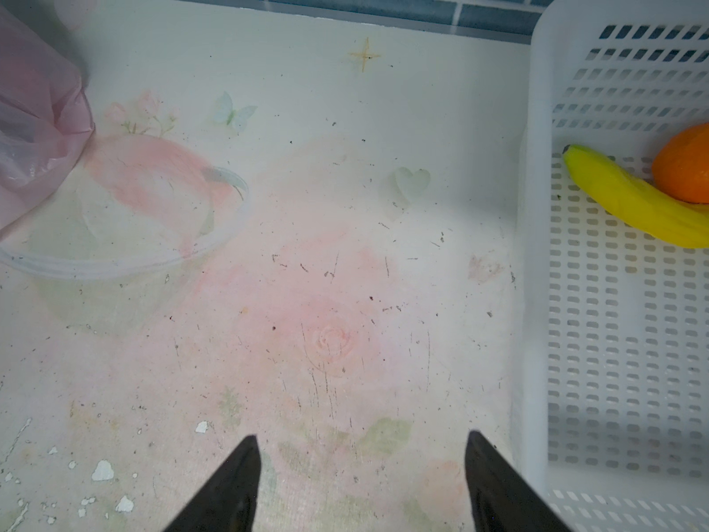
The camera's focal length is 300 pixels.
In a left-to-right mirrored copy of this picture, which half holds the orange tangerine at (x=708, y=161): right or left?
A. right
B. left
B
Suppose the yellow banana at (x=662, y=212) gets nudged to the left in the picture; would it end up more centred?
A. yes
B. no
A
Right or left: which direction should I push the yellow banana at (x=662, y=212) to close its gap with the photo's centre line?
A. right
B. left
B
